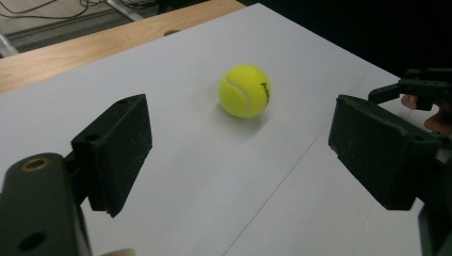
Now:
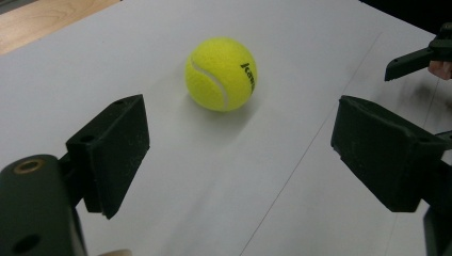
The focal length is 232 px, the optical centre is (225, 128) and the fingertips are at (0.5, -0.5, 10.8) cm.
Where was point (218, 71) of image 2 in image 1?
[245, 86]
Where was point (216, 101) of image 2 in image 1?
[241, 108]
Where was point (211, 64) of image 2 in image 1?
[241, 81]
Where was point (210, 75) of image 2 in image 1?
[239, 88]
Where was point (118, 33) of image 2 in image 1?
[165, 58]
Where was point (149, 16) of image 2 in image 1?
[188, 48]
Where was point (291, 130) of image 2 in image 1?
[294, 137]
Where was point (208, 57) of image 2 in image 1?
[239, 76]
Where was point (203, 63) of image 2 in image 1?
[234, 80]
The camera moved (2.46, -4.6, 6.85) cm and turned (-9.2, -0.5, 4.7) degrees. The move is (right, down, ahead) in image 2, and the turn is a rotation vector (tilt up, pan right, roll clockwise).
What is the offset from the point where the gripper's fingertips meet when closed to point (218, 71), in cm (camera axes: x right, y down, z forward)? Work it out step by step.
In image 1: (245, 86)
Lens distortion: small
Without the rotation = (245, 86) rotated by (9.2, 0.5, -4.7) degrees = (243, 44)
Disparity in y = 44 - 71 = -27 px
Pixels from centre = 44 - 128 = -84 px
Depth = (focal length * move down - pixels from centre * move ahead) / disparity = (232 * (-4.6) - (-84) * 6.85) / (-27) = (-1067.2 - (-575.4)) / (-27) = -491.8 / (-27) = 18.2 cm
Right of the camera = (x - centre x) * depth / focal length = (218 - 225) * 18.2 / 232 = -0.5 cm
Down from the camera = (y - centre y) * depth / focal length = (71 - 128) * 18.2 / 232 = -4.5 cm
Offset = (right, down, depth) - fingertips = (-0.5, -4.5, 18.2) - (0.5, -0.5, 10.8) = (-1.0, -4.0, 7.4) cm
Between the fingers? no
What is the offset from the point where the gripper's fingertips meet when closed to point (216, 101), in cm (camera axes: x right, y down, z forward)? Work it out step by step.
In image 1: (241, 108)
Lens distortion: small
Without the rotation = (241, 108) rotated by (9.2, 0.5, -4.7) degrees = (240, 68)
Disparity in y = 68 - 101 = -33 px
Pixels from centre = 68 - 128 = -60 px
Depth = (focal length * move down - pixels from centre * move ahead) / disparity = (232 * (-4.6) - (-60) * 6.85) / (-33) = (-1067.2 - (-411)) / (-33) = -656.2 / (-33) = 19.9 cm
Right of the camera = (x - centre x) * depth / focal length = (216 - 225) * 19.9 / 232 = -0.8 cm
Down from the camera = (y - centre y) * depth / focal length = (101 - 128) * 19.9 / 232 = -2.3 cm
Offset = (right, down, depth) - fingertips = (-0.8, -2.3, 19.9) - (0.5, -0.5, 10.8) = (-1.3, -1.8, 9.1) cm
Between the fingers? no
